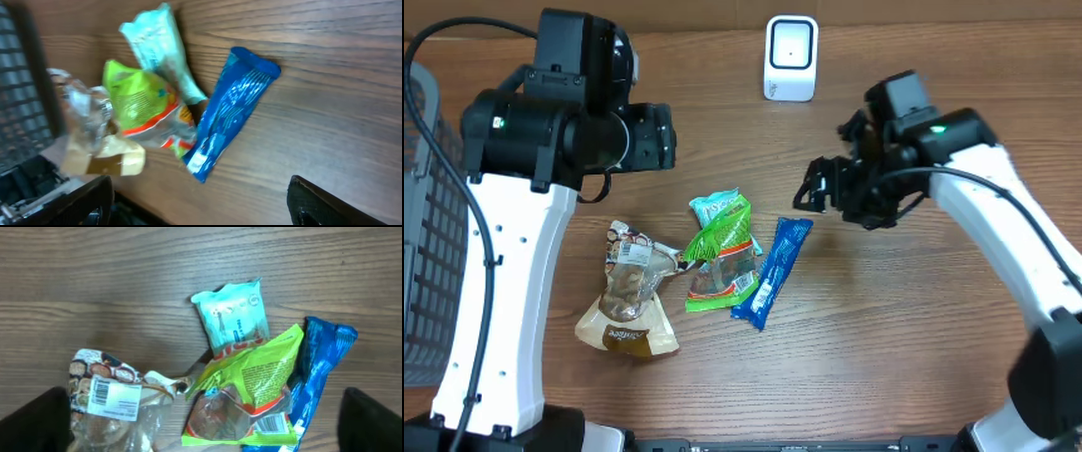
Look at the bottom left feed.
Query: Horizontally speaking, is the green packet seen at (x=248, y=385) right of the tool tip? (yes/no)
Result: yes
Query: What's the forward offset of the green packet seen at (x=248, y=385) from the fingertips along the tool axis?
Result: I'd say 17.4 centimetres.
